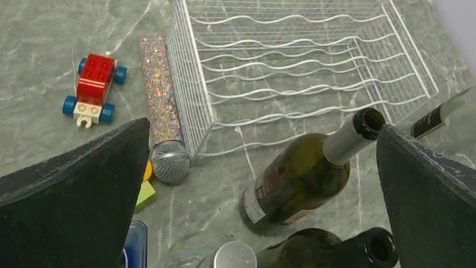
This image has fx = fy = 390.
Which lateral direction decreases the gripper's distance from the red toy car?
left
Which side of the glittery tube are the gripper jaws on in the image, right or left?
right
